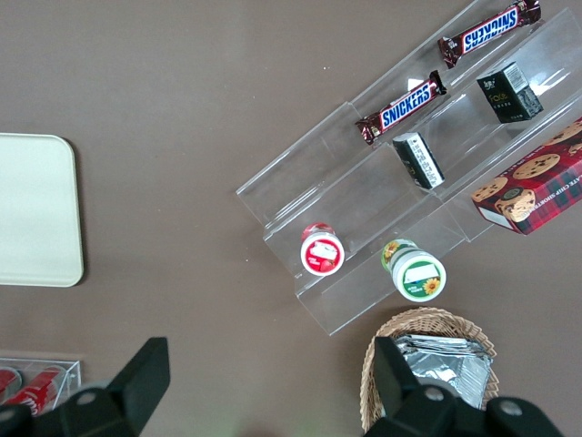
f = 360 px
Q1. What's the camera depth reading for the spot at pixel [268, 312] (inches)? Number only.
A1. 24.7

Q2. What's the camera depth reading for the spot at pixel [473, 231] (inches)? Number only.
A2. 19.8

Q3. Tell me if the spot at pixel [405, 128] is nearer to the camera than 10 inches. (yes/no)
A3. No.

